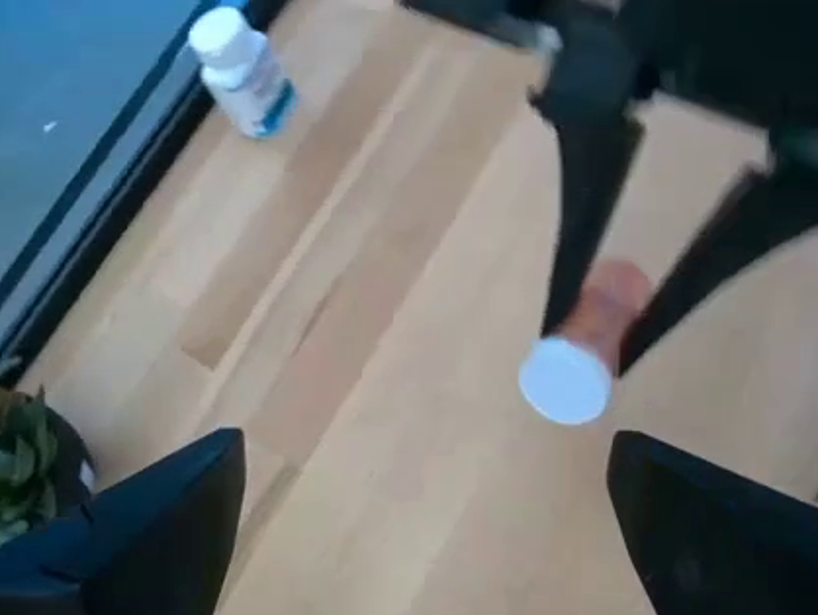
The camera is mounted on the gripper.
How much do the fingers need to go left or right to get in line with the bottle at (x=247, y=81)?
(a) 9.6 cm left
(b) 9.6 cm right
a
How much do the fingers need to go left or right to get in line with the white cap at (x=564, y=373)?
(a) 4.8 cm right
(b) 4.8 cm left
a
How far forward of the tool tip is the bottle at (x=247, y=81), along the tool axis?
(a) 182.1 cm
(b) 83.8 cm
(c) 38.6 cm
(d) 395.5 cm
c
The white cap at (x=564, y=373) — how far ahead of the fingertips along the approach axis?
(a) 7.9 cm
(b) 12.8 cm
a
